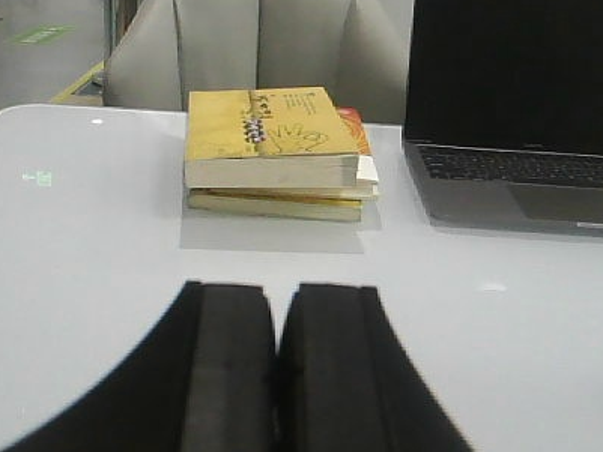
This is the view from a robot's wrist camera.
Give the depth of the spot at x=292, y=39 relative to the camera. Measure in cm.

118.4 centimetres, roughly.

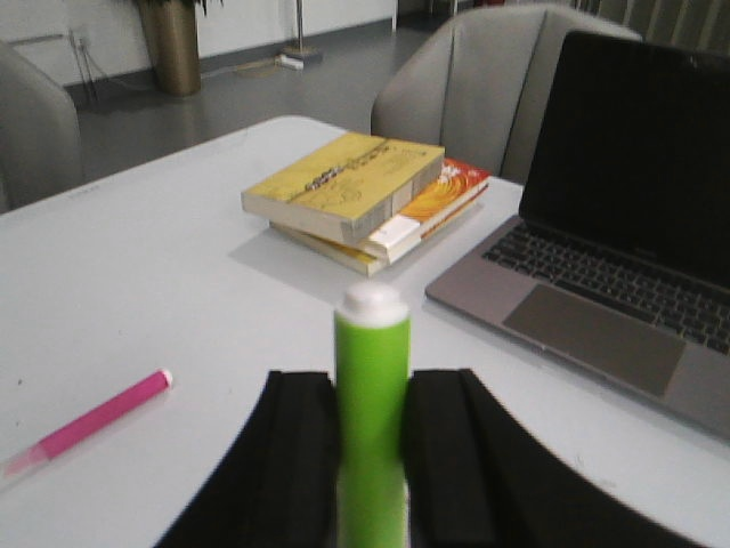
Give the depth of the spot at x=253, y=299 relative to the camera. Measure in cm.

54.8 centimetres, roughly.

